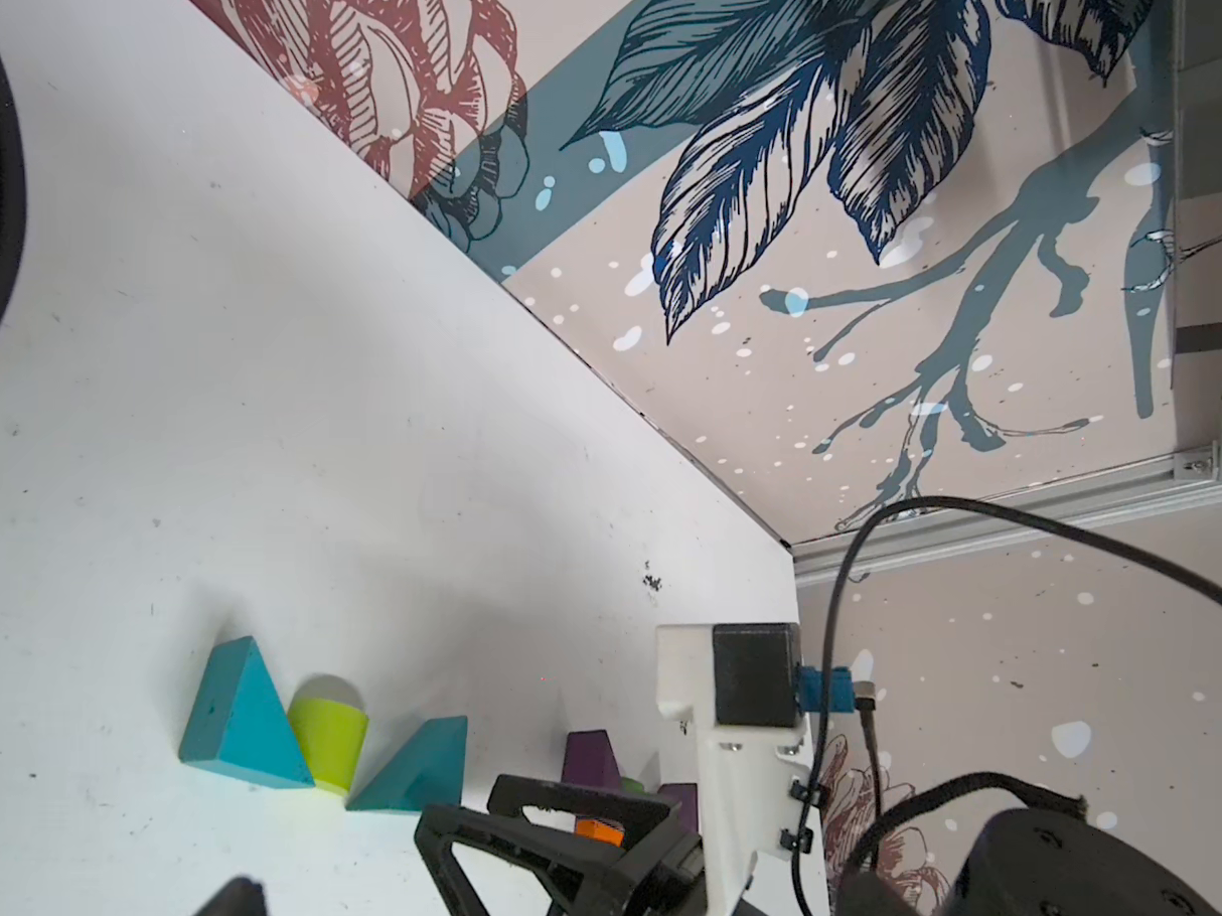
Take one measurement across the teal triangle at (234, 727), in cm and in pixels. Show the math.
Actual span ≈ 3.7 cm
Edge pixels: (180, 750), (282, 708)
Span in the image = sqrt((282 - 180)^2 + (750 - 708)^2) = 110 px
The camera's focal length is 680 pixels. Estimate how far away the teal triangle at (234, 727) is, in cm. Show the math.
Distance = focal length * actual span / span in the image = 680 * 3.7 / 110 = 22.9 cm
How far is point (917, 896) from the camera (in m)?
0.69
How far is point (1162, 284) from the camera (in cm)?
50.0
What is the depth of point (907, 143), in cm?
41.8
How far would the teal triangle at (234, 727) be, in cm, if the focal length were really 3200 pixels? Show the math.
Distance = focal length * actual span / span in the image = 3200 * 3.7 / 110 = 107.6 cm
